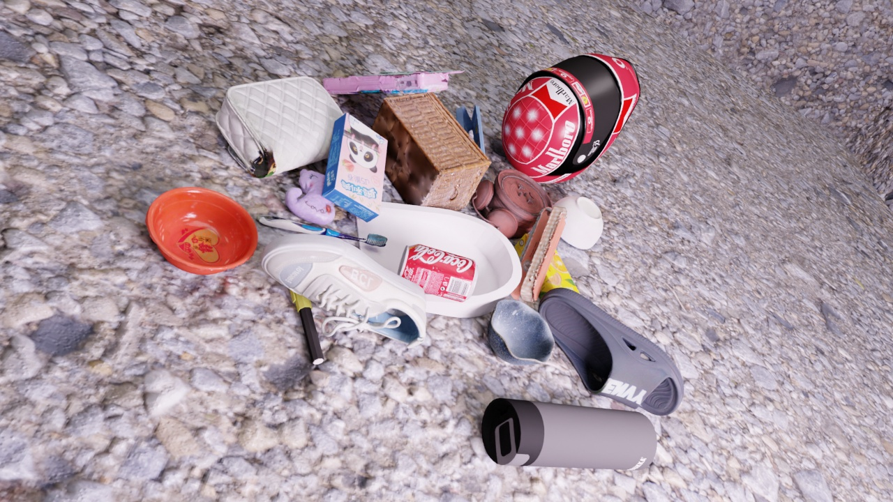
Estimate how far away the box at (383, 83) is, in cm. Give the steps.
Edge pixels: (323, 85), (448, 81)
Real size ≈ 22.3 cm
Size in pixels = √((448 − 323)² + (85 − 81)²) = 125 px
Focal length ≈ 640 px
Depth = focal length × real size / size in pixels = 640 × 22.3 / 125 = 114.2 cm
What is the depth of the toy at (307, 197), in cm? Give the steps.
Edge pixels: (310, 170), (311, 223)
Real size ≈ 7.8 cm
Size in pixels = √((311 − 310)² + (223 − 170)²) = 53 px
Depth = focal length × real size / size in pixels = 640 × 7.8 / 53 = 94.2 cm
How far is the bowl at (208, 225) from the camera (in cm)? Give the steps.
Edge pixels: (147, 229), (257, 229)
Real size ≈ 13.4 cm
Size in pixels = 257 − 147 = 110 px
Depth = focal length × real size / size in pixels = 640 × 13.4 / 110 = 78.0 cm
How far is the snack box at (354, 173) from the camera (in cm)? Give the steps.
Edge pixels: (363, 123), (348, 211)
Real size ≈ 13.7 cm
Size in pixels = √((363 − 348)² + (211 − 123)²) = 89 px
Depth = focal length × real size / size in pixels = 640 × 13.7 / 89 = 98.5 cm
